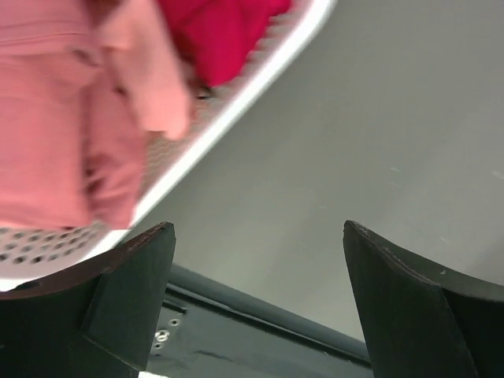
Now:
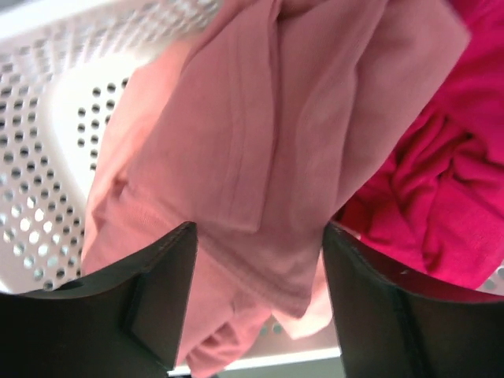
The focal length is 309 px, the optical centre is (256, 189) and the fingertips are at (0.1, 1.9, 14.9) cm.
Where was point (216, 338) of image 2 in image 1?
[97, 178]
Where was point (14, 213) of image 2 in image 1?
out of view
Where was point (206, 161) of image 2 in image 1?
out of view
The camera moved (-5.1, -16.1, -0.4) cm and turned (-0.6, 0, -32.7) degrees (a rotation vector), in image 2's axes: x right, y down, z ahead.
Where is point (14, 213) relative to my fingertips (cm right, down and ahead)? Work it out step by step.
Match in image 1: out of view, so can't triangulate
Depth by eye ≈ 20.9 cm
Right of the camera ≈ -16.6 cm
Down from the camera ≈ 1.7 cm
From the fingertips = (right, down, depth) - fingertips = (-16.6, 1.7, 20.9) - (0.1, 1.9, 14.9) = (-16.7, -0.2, 6.0) cm
Would the fingertips close on that exact spot? no
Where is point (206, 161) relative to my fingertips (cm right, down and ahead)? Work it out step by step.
Match in image 1: out of view, so can't triangulate
Depth by eye ≈ 14.3 cm
Right of the camera = (x - centre x) * depth / focal length = (206 - 256) * 14.3 / 309 = -2.3 cm
Down from the camera = (y - centre y) * depth / focal length = (161 - 189) * 14.3 / 309 = -1.3 cm
From the fingertips = (right, down, depth) - fingertips = (-2.3, -1.3, 14.3) - (0.1, 1.9, 14.9) = (-2.4, -3.2, -0.6) cm
Would the fingertips close on that exact spot? no
